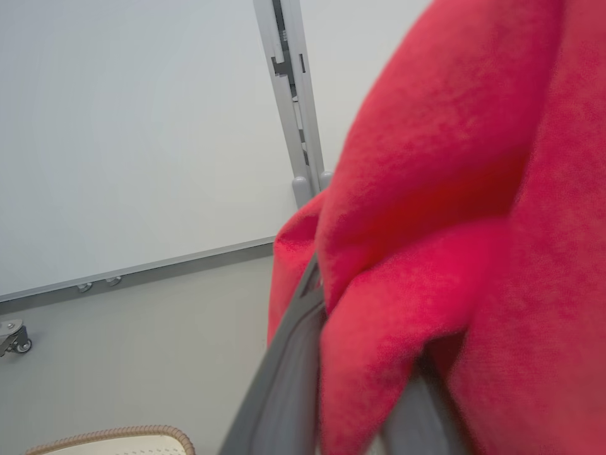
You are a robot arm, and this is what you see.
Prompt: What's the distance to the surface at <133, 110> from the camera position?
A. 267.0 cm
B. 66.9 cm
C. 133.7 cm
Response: B. 66.9 cm

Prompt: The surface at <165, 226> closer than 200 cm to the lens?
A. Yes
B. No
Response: A. Yes

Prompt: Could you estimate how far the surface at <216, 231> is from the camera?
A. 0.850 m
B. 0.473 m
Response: A. 0.850 m

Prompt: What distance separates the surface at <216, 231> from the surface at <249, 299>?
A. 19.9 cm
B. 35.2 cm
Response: A. 19.9 cm

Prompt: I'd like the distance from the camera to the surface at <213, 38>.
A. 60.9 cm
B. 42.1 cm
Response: A. 60.9 cm

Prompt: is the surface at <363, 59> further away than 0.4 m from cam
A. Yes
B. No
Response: A. Yes

